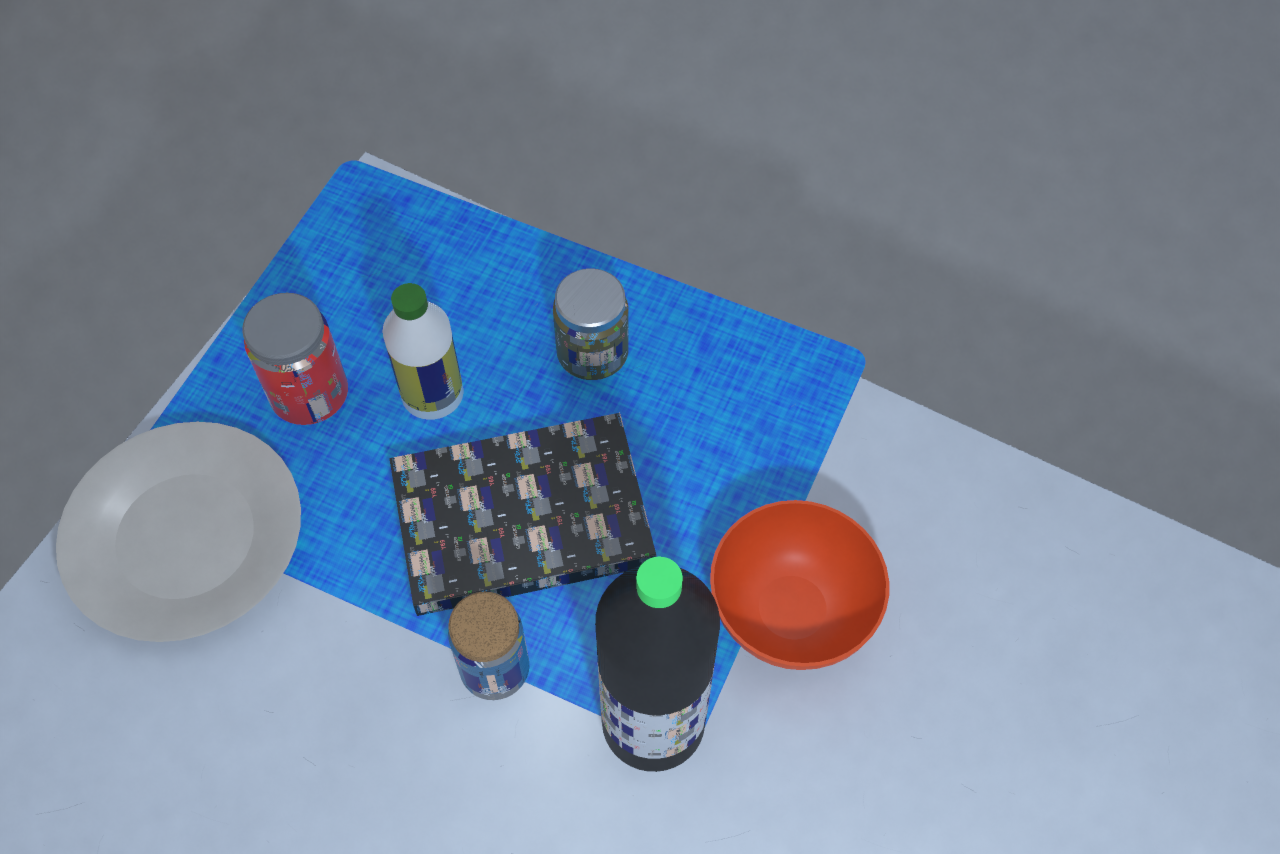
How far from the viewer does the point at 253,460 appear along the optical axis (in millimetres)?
1285

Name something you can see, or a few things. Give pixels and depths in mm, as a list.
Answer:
- plate (178, 531): 1261 mm

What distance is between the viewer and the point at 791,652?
1203 mm

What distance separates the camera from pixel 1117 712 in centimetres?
118.8

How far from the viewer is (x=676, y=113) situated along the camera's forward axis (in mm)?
2326

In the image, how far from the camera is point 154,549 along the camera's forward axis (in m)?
1.253

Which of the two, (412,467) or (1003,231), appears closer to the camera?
(412,467)

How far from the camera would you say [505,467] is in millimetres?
1272

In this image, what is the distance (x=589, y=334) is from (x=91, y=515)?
0.479 m

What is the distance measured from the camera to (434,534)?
1239 millimetres

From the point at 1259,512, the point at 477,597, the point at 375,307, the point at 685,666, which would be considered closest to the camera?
the point at 685,666

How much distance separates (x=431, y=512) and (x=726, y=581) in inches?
10.68

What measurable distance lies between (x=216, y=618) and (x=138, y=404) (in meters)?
0.943

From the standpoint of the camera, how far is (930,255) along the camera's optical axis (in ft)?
7.174

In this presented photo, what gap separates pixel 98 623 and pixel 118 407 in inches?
36.25

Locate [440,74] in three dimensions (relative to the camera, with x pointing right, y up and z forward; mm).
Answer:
(-339, 599, 2365)

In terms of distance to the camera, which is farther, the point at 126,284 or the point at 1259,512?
the point at 126,284

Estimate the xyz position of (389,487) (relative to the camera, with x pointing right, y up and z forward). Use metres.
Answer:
(-0.232, -0.056, 1.288)
